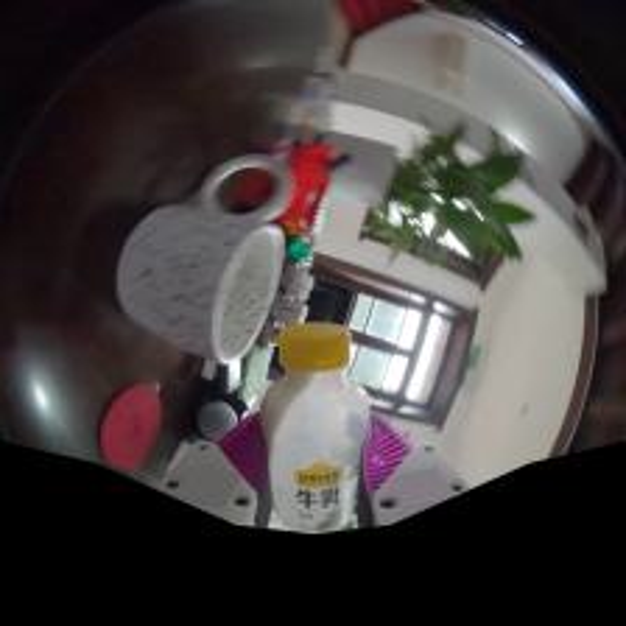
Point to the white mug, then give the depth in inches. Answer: 202,275, 4 inches
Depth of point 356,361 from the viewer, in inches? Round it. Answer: 141 inches
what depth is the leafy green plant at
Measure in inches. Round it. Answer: 15 inches
